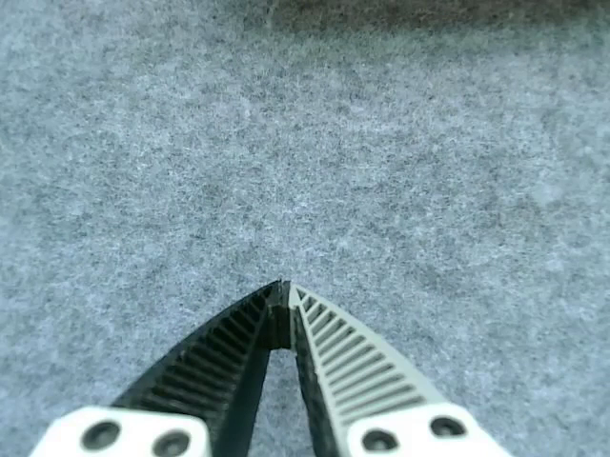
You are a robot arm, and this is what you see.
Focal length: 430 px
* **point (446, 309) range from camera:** 5.0 in
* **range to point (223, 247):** 5.0 in
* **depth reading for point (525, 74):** 5.3 in
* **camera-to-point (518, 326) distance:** 5.1 in
